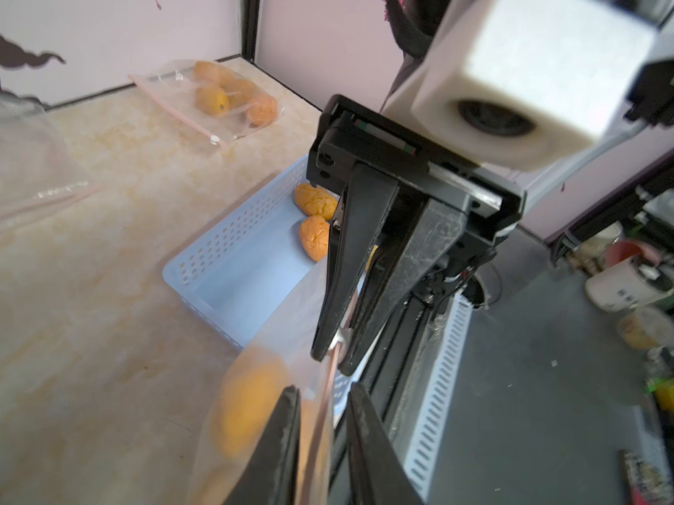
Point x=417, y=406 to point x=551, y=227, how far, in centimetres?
Straight line: 59.6 cm.
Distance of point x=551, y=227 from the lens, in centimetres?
About 74.7 cm from the camera.
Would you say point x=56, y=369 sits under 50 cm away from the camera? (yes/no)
yes
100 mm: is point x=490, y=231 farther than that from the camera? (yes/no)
yes
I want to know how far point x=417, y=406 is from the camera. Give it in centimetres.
42.4 cm or so.
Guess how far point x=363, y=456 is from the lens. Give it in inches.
Somewhere near 2.7 in.
